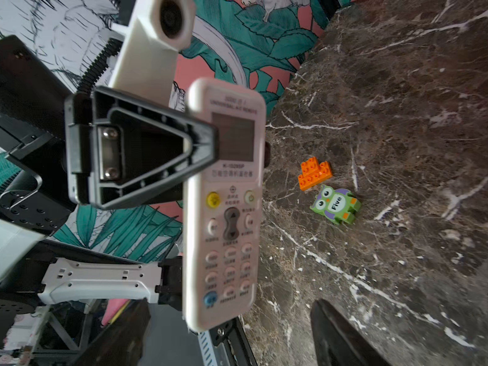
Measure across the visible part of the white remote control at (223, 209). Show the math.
Actual size ≈ 12.7 cm
Edge pixels: (222, 323), (226, 82)
Size in pixels = √((226 − 222)² + (323 − 82)²) = 241 px
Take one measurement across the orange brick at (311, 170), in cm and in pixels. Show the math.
Actual size ≈ 5.0 cm
Edge pixels: (306, 160), (318, 183)
Size in pixels = √((318 − 306)² + (183 − 160)²) = 26 px
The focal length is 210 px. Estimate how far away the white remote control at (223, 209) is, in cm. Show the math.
Distance = focal length × actual size ÷ size in pixels = 210 × 12.7 ÷ 241 = 11.1 cm
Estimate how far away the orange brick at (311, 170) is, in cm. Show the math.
Distance = focal length × actual size ÷ size in pixels = 210 × 5.0 ÷ 26 = 40.4 cm
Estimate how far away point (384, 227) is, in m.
0.299
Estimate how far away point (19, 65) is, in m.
0.151
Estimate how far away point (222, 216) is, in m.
0.116
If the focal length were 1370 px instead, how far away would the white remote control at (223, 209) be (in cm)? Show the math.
Distance = focal length × actual size ÷ size in pixels = 1370 × 12.7 ÷ 241 = 72.2 cm
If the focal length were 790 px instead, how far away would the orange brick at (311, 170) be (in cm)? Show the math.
Distance = focal length × actual size ÷ size in pixels = 790 × 5.0 ÷ 26 = 151.9 cm
